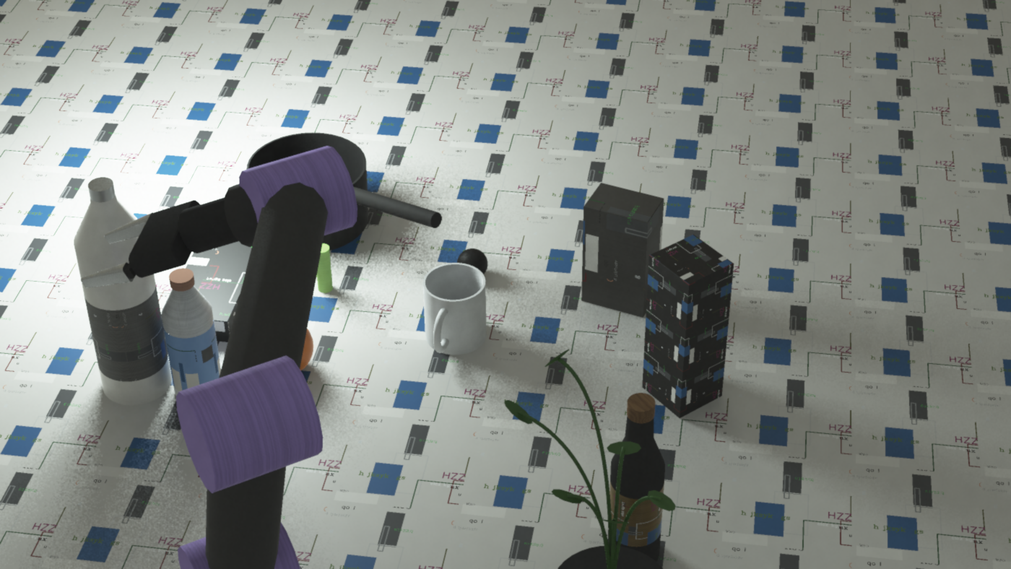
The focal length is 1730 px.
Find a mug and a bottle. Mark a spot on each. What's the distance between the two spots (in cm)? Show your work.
Mug: pixel (455, 308), depth ~ 222.6 cm
Bottle: pixel (189, 333), depth ~ 213.1 cm
Gap in the image plane ~ 32.5 cm
Depth gap = 222.6 - 213.1 = 9.5 cm
Total distance = sqrt(gap in the image plane**2 + depth gap**2) = sqrt(32.5**2 + 9.5**2) = 33.9 cm
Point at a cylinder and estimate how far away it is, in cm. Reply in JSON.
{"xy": [324, 271], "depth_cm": 235.6}
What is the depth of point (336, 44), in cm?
290.9
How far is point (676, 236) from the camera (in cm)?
247.5
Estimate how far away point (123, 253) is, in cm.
206.2
